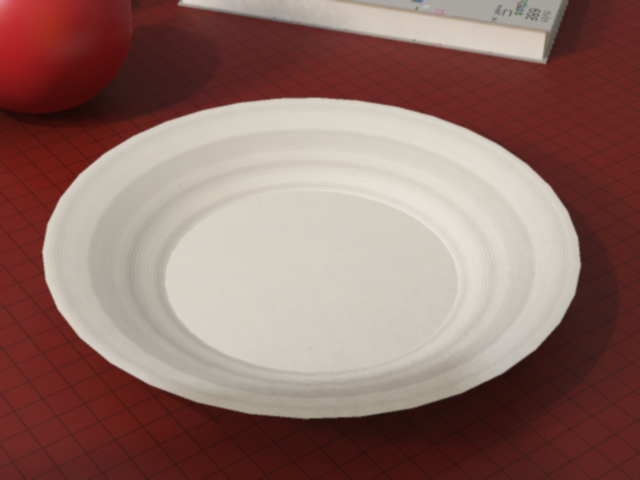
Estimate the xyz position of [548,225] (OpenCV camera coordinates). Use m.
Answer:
(0.075, -0.005, 0.411)

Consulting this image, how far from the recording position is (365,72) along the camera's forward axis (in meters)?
0.532

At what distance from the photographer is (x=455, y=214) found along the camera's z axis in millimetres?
434

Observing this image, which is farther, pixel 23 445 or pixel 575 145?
pixel 575 145

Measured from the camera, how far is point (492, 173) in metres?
0.439

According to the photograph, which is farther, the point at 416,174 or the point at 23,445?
the point at 416,174

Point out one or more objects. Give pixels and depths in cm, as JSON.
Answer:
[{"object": "plate", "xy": [311, 258], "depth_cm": 41.9}]

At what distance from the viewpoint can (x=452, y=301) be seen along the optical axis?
40.2 cm

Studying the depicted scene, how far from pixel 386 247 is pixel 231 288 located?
0.185 ft

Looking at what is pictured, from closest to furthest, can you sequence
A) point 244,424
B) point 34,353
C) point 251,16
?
1. point 244,424
2. point 34,353
3. point 251,16

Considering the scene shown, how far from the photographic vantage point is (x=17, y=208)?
17.60 inches

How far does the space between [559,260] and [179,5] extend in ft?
0.853

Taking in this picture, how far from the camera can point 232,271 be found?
0.413 m

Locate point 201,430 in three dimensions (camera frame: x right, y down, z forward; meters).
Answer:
(-0.034, 0.055, 0.359)

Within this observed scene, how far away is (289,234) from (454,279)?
0.060m

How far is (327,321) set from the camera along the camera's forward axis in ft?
1.290

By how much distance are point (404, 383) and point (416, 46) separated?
23.4cm

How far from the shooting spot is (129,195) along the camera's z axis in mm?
429
